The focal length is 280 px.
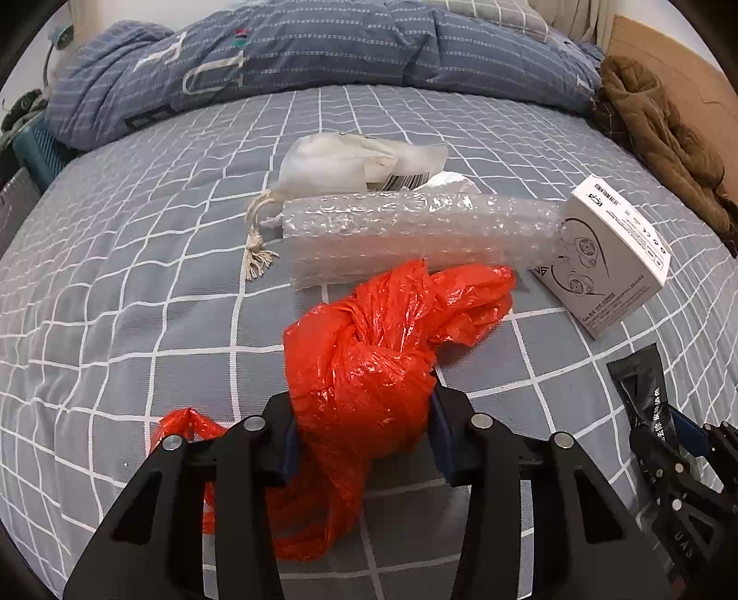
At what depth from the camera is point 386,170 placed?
0.393 ft

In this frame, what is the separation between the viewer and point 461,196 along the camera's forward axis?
0.404ft

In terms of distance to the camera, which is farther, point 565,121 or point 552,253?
point 565,121

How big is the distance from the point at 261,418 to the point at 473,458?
0.207 feet

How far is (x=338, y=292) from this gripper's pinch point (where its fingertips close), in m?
0.048

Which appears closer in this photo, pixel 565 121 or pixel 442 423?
pixel 442 423

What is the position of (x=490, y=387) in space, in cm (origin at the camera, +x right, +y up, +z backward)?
(6.0, -4.0, -12.4)

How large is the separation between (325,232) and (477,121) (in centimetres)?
42.3

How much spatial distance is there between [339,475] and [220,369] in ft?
0.261

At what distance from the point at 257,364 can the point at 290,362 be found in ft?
0.161

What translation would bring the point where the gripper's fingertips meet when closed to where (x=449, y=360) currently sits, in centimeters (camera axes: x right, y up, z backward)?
(4.0, 0.7, -0.1)

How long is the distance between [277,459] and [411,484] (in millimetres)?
64

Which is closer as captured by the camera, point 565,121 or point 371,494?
point 371,494

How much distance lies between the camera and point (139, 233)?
7.34 inches

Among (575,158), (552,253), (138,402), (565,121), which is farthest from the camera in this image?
(565,121)

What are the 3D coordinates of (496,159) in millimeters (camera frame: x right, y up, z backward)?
(148, 165, -269)

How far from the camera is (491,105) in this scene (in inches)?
17.92

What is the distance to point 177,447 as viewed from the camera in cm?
6.1

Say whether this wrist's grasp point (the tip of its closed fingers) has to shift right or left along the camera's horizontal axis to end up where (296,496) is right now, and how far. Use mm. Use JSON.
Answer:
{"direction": "left", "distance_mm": 26}

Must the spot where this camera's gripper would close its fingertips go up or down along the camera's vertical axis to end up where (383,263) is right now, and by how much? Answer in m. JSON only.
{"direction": "up", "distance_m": 0.052}

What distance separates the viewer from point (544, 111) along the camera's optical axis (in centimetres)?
50.2

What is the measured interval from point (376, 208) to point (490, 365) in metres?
0.092

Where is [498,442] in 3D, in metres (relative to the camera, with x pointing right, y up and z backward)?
(0.037, -0.039, -0.066)

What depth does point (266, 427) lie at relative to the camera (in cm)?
7.5

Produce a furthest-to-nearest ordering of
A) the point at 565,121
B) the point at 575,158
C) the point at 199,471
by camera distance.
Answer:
the point at 565,121 → the point at 575,158 → the point at 199,471

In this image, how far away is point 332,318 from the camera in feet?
0.318

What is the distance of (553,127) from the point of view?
0.421 m
